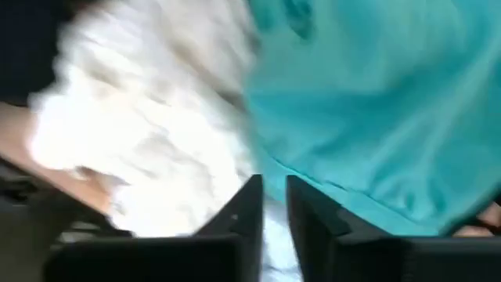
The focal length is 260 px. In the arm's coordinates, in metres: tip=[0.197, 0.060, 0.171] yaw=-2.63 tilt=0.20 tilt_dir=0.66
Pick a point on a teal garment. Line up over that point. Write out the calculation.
Teal garment: at (376, 102)
Where the gripper would land: (298, 96)
Error right in the picture ≈ 0.079 m
Error up in the picture ≈ -0.002 m
Picture right, in the arm's axes = (cos(yaw), sin(yaw)) = (cos(-2.63), sin(-2.63)) = (-0.872, -0.490)
Picture up, in the arm's axes = (-sin(yaw), cos(yaw)) = (0.490, -0.872)
Move = error right * picture right + error up * picture up = 0.079 * (-0.872, -0.490) + (-0.002) * (0.490, -0.872) = (-0.070, -0.037) m
Target = tip + move = (0.197, 0.060) + (-0.070, -0.037) = (0.127, 0.023) m
Length of the move = sqrt((-0.070)^2 + (-0.037)^2) = 0.079 m
Lined up before the move (within 0.02 m)? 0.079 >= 0.02, so no
